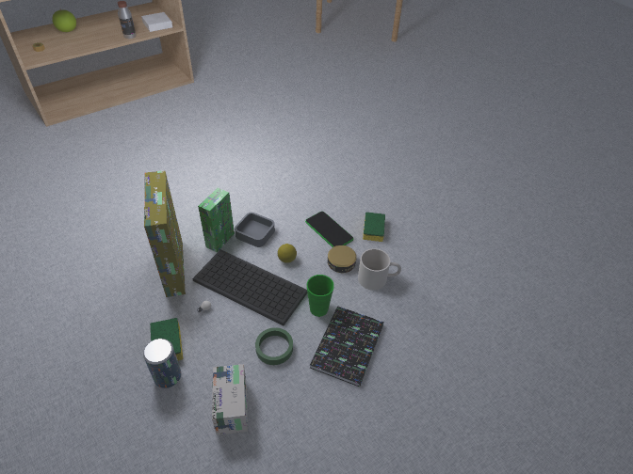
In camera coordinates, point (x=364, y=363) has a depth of 1.27 m.
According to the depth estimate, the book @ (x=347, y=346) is 1.30 m from the camera.
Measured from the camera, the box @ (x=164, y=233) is 1.24 m away.
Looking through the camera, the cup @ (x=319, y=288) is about 1.38 m away.
